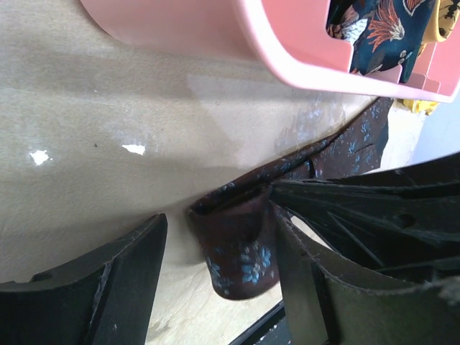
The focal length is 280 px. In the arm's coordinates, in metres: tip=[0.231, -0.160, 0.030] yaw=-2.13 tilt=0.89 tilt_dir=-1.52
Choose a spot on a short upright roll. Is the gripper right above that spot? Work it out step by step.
Short upright roll: pixel (244, 251)
Spot straight below the gripper: (211, 217)
Offset right in the picture ≈ 0.010 m
Offset up in the picture ≈ -0.020 m
Picture right, in the arm's axes = (cos(yaw), sin(yaw)) = (cos(-2.13), sin(-2.13)) = (-0.531, -0.848)
Picture up, in the arm's axes = (-sin(yaw), cos(yaw)) = (0.848, -0.531)
Move = offset right × picture right + offset up × picture up = 0.010 × (-0.531, -0.848) + (-0.020) × (0.848, -0.531) = (-0.022, 0.002) m
Target = tip + move = (0.231, -0.160) + (-0.022, 0.002) = (0.209, -0.158) m
Distance to move = √((-0.022)² + 0.002²) = 0.022 m
Lined up (within 0.02 m)? 0.022 ≥ 0.02, so no
